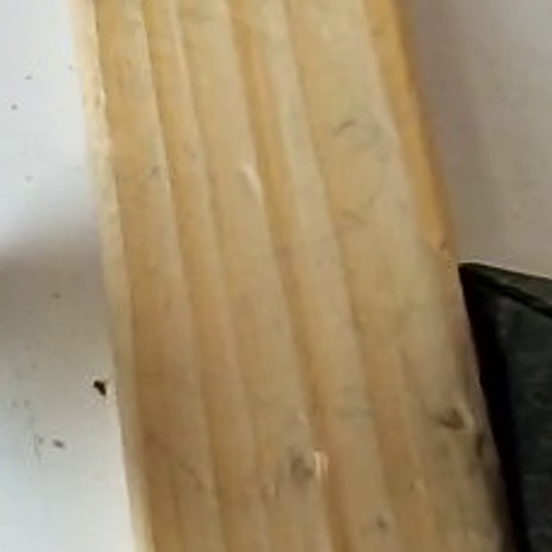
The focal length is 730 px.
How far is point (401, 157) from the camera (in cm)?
9.1
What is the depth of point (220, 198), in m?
0.091
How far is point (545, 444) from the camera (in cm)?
7.0
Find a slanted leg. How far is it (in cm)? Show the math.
Pixel: (268, 222)
Edges: (100, 211), (433, 170)
Span in pixels = √((433 - 100)² + (211 - 170)²) = 336 px
Actual span ≈ 4.2 cm
Distance from the camera = focal length · actual span / span in pixels = 730 · 4.2 / 336 = 9.1 cm
